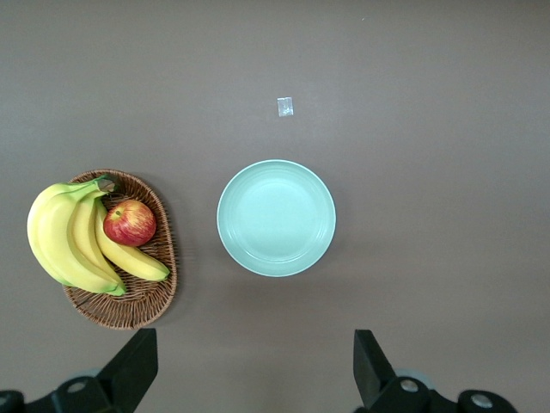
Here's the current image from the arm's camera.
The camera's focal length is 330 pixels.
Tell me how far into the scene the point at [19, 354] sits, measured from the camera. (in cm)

Around 62.8 centimetres.

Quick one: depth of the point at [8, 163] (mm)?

Around 583 millimetres.

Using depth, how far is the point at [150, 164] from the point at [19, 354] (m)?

Around 0.447 metres.

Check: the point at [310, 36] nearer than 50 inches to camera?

Yes.

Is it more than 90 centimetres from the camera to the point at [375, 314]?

No.

